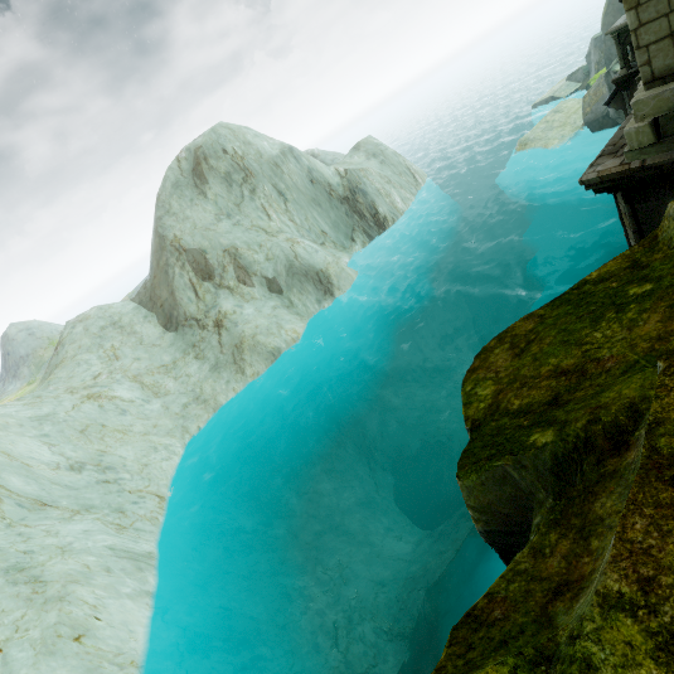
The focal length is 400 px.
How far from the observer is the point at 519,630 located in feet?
10.6

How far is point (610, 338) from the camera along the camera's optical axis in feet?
16.5

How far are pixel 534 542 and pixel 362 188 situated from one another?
3123 centimetres

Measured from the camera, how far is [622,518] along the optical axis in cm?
249

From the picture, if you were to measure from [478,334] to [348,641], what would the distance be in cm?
2118

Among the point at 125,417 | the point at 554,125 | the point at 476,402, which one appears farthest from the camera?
the point at 554,125

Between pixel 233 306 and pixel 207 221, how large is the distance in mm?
7137

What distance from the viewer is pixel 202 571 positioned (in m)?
15.2

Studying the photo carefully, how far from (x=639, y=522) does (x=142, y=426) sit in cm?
2177

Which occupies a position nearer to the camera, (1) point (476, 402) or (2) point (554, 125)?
(1) point (476, 402)

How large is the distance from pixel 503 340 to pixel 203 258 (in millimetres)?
23173

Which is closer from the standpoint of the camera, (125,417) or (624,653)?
(624,653)

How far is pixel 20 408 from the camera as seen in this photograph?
18.6 metres

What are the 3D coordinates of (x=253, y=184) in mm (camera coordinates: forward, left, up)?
(29027, 6251, 11422)

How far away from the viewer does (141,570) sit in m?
13.8

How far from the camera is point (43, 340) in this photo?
4487 cm

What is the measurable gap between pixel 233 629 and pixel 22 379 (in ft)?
140

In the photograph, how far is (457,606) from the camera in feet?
40.4

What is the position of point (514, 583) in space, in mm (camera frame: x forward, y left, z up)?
(3706, -1511, -2107)

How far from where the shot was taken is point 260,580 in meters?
15.7

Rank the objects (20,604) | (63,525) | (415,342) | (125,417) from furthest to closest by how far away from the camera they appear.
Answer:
1. (415,342)
2. (125,417)
3. (63,525)
4. (20,604)

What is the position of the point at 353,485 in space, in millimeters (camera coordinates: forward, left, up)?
(20918, -743, -7415)

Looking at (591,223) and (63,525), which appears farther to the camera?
(591,223)
